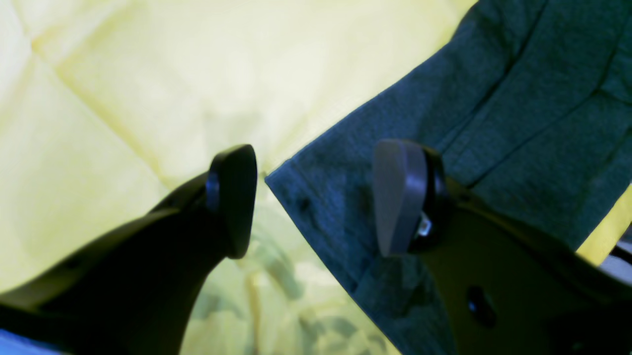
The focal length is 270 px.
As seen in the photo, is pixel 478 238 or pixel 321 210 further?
pixel 321 210

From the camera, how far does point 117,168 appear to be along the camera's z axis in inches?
7.15

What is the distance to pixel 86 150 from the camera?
0.592 feet

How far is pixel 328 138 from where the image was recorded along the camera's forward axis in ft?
0.596

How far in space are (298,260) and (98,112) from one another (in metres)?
0.169

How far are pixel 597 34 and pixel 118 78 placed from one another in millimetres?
333

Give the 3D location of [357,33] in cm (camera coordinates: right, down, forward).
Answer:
(2.5, -10.0, 18.1)

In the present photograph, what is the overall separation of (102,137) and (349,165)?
168mm

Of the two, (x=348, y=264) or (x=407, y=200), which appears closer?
(x=407, y=200)

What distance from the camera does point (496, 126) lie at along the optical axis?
0.602 ft

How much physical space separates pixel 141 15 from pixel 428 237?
0.719 ft

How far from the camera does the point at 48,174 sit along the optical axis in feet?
0.593

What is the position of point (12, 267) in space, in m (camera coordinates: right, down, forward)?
(-0.218, 0.062, 0.184)

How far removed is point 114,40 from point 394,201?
21.0 centimetres

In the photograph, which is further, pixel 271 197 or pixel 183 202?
pixel 271 197

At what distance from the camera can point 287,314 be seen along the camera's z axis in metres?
0.187

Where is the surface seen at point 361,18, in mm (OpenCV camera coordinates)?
(28, -110, 181)

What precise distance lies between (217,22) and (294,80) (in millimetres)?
64

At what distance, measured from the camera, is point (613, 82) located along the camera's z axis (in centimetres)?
18.5

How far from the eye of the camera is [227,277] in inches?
7.31

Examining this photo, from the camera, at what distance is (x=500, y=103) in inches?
7.22
